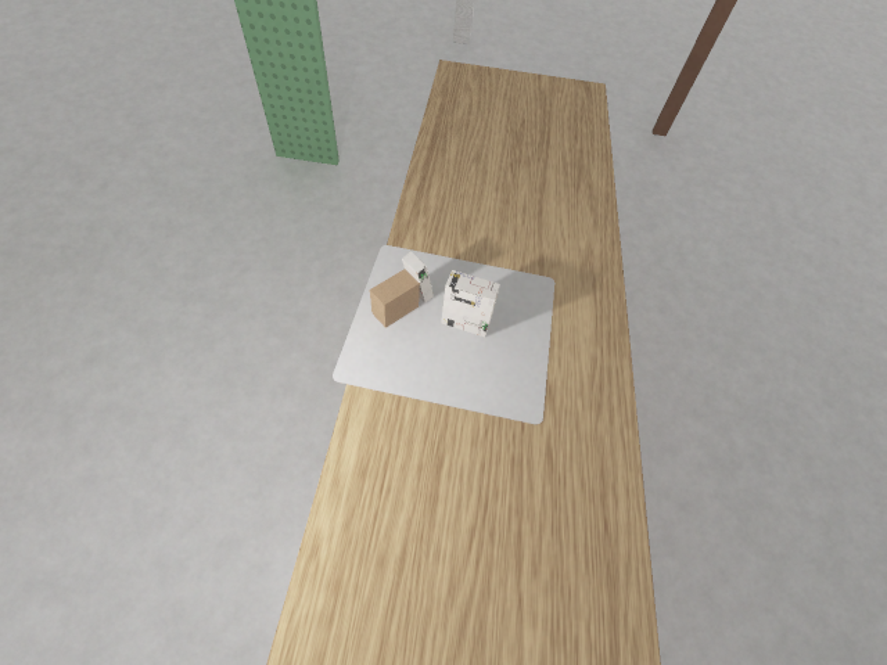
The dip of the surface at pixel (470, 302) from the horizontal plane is 90 deg.
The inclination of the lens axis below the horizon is 57 deg.
